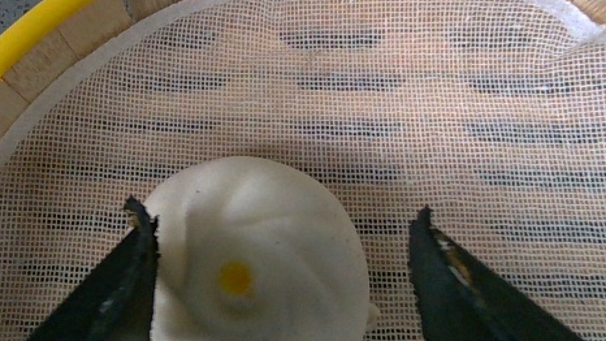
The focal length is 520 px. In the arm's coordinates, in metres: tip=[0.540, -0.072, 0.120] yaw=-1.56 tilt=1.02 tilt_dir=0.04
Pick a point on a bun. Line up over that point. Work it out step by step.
Bun: pixel (251, 290)
Where the gripper would land: (275, 239)
Offset right in the picture ≈ -0.005 m
Offset up in the picture ≈ -0.010 m
Picture right, in the arm's axes = (cos(yaw), sin(yaw)) = (cos(-1.56), sin(-1.56)) = (0.011, -1.000)
Picture up, in the arm's axes = (-sin(yaw), cos(yaw)) = (1.000, 0.011)
Move = offset right * picture right + offset up * picture up = -0.005 * (0.011, -1.000) + (-0.010) * (1.000, 0.011) = (-0.010, 0.005) m
Goal = tip + move = (0.540, -0.072) + (-0.010, 0.005) = (0.530, -0.067) m
Length of the move = sqrt((-0.010)^2 + 0.005^2) = 0.011 m
Lined up before moving (within 0.02 m)? 0.011 < 0.02, so yes
